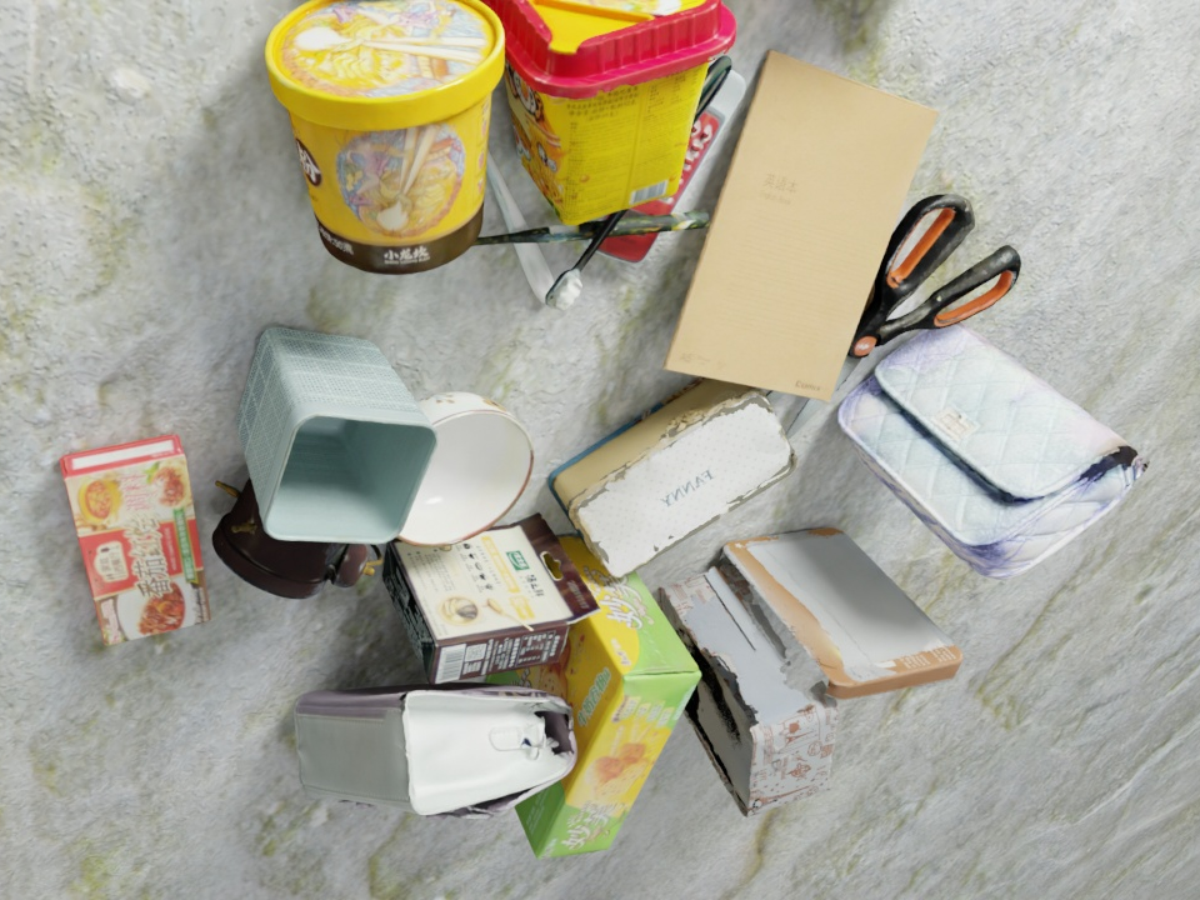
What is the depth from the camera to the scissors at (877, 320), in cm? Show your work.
Edges: (785, 423), (1020, 270)
True span parallel to the image plane ≈ 21.1 cm
Apparent span = √((1020 − 785)² + (423 − 270)²) = 280 px
Focal length ≈ 1150 px
Depth = focal length × true span ÷ apparent span = 1150 × 21.1 ÷ 280 = 86.7 cm
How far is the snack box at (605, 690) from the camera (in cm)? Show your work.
Edges: (644, 582), (520, 822)
True span parallel to the image plane ≈ 21.6 cm
Apparent span = √((644 − 520)² + (822 − 582)²) = 270 px
Depth = focal length × true span ÷ apparent span = 1150 × 21.6 ÷ 270 = 92.0 cm
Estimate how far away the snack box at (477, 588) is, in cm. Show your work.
Edges: (401, 616), (584, 581)
True span parallel to the image plane ≈ 13.6 cm
Apparent span = √((584 − 401)² + (616 − 581)²) = 186 px
Depth = focal length × true span ÷ apparent span = 1150 × 13.6 ÷ 186 = 84.1 cm
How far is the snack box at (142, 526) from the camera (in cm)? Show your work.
Edges: (119, 444), (162, 634)
True span parallel to the image plane ≈ 12.9 cm
Apparent span = √((162 − 119)² + (634 − 444)²) = 195 px
Depth = focal length × true span ÷ apparent span = 1150 × 12.9 ÷ 195 = 76.1 cm
